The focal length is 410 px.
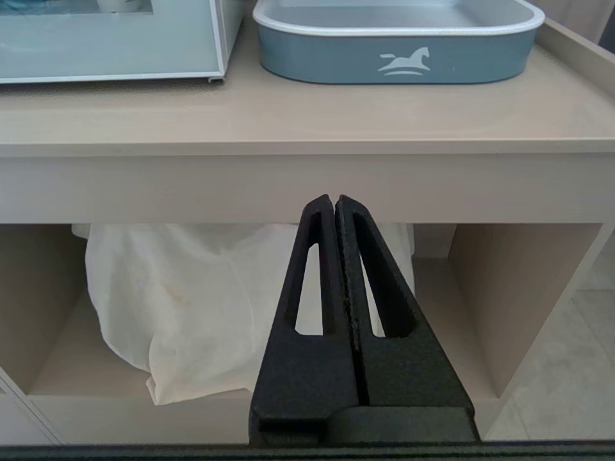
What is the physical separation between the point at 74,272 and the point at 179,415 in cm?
37.6

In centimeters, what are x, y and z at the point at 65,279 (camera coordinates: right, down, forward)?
(-49.4, 10.0, 82.0)

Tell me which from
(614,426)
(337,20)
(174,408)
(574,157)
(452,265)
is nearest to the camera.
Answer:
(574,157)

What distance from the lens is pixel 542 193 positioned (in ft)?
1.36

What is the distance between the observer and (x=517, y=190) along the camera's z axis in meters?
0.41

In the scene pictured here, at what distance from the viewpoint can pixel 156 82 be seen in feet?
1.55

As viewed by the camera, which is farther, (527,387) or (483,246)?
(527,387)

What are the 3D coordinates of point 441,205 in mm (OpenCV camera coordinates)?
(137, -25, 424)

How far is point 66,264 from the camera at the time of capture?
0.82 meters

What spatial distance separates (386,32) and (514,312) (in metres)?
0.47

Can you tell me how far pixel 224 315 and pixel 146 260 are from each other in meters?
0.15

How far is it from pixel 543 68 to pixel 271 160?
1.198 ft

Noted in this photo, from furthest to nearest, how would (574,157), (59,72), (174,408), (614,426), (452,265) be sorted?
(614,426) → (452,265) → (174,408) → (59,72) → (574,157)

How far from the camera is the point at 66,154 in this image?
0.38 meters

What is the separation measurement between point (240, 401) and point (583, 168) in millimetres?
610

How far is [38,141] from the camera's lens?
14.67 inches

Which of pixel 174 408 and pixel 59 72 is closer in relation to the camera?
pixel 59 72

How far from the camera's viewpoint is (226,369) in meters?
0.69

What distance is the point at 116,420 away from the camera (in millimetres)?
758

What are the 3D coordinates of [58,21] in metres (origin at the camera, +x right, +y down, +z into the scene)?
(-0.254, -0.213, 0.408)

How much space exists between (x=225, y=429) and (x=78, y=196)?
0.56 metres

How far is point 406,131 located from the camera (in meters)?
0.38

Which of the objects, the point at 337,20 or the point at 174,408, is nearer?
the point at 337,20
